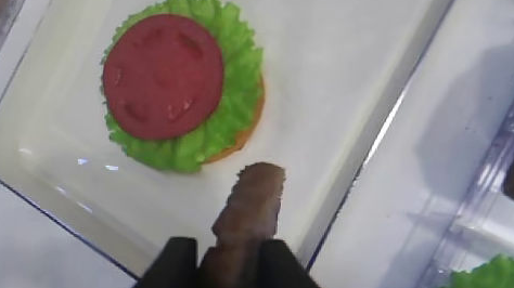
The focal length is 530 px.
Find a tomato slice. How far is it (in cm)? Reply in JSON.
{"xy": [164, 66], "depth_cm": 33.4}
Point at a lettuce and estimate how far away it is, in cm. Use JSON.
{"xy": [183, 153], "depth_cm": 33.0}
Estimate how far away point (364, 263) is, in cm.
30.2
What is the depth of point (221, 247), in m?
0.117
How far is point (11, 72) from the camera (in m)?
0.416
